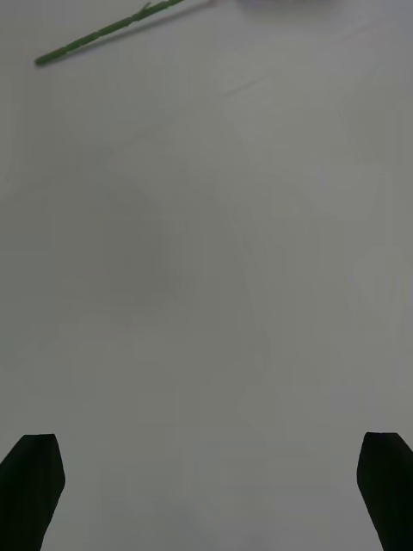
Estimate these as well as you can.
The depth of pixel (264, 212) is 26.0 centimeters.
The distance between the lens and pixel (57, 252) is 28.8 centimeters.
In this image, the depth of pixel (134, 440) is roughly 26.4 centimeters.
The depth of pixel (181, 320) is 26.5 centimeters.
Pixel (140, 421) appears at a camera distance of 26.5 centimeters.
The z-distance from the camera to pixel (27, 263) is 29.2 centimeters.
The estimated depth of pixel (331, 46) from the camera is 26.1 centimeters.
